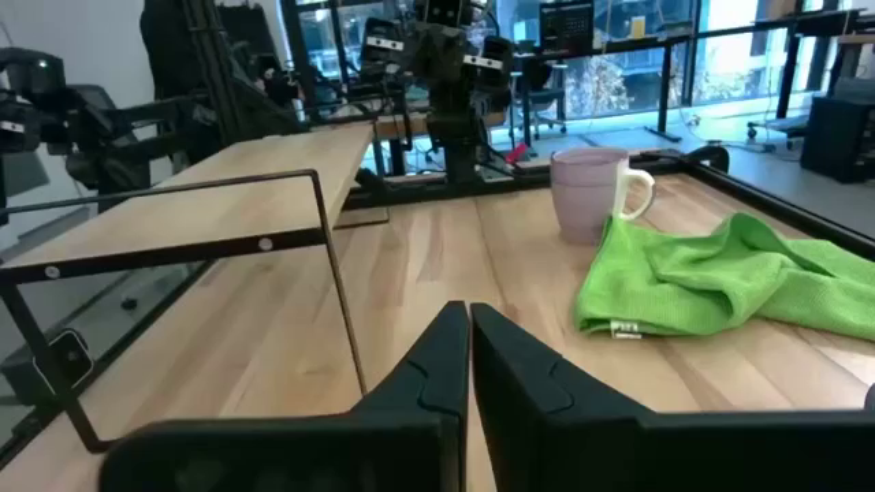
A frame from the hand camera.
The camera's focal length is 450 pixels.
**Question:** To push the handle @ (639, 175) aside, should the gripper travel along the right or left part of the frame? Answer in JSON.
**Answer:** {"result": "right"}

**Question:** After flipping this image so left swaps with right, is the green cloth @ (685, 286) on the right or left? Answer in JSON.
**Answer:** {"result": "left"}

